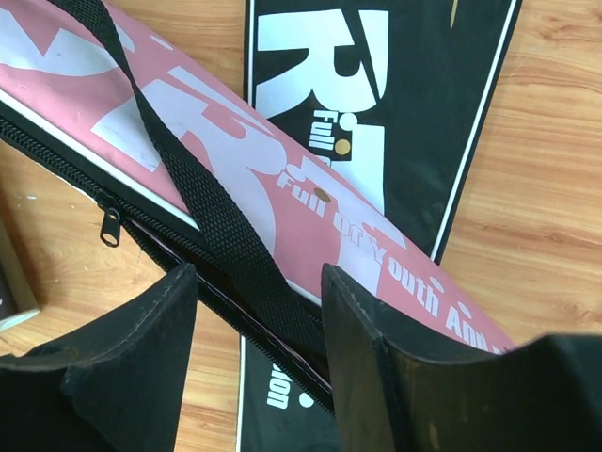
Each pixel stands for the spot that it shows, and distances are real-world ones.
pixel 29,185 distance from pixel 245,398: 25 cm.
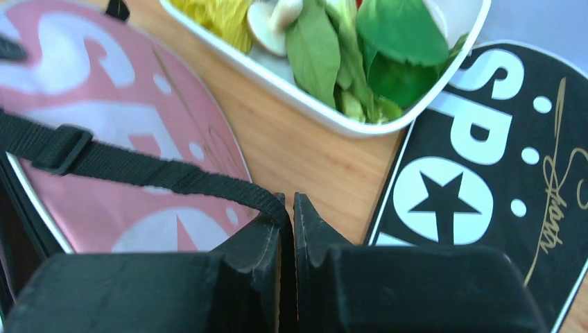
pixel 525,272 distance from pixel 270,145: 31 cm.
